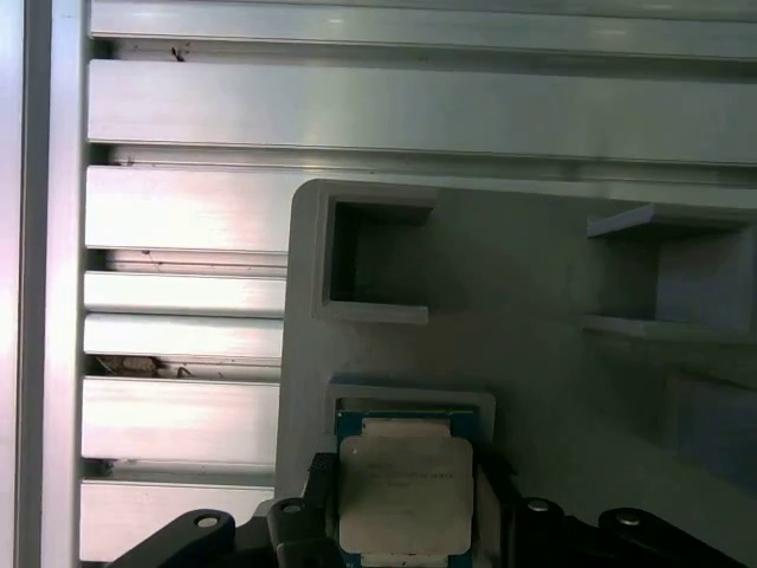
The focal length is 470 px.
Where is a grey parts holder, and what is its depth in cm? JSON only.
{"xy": [700, 251], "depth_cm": 14.6}
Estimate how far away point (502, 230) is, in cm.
16.8
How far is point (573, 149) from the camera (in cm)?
17.4
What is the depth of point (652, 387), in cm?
17.0
